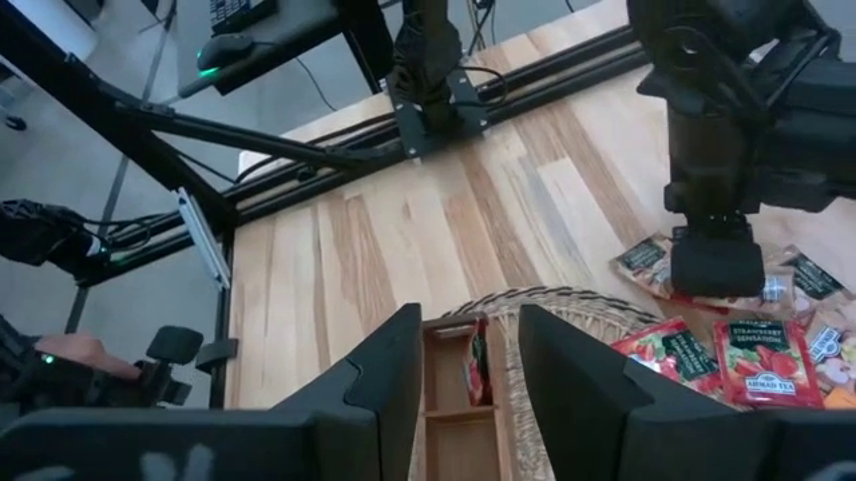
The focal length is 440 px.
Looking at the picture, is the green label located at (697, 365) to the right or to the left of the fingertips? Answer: right
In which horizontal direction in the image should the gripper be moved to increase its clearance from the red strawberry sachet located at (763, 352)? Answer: left
